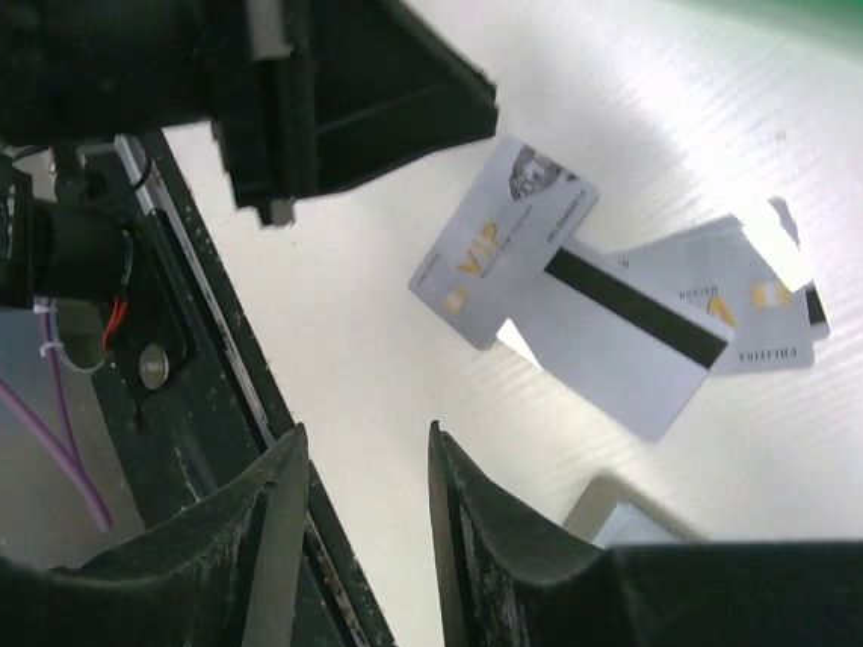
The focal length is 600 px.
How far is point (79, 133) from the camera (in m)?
0.15
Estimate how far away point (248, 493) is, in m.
0.10
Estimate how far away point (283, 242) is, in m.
0.34
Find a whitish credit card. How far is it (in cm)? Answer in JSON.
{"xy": [526, 203], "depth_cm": 26.4}
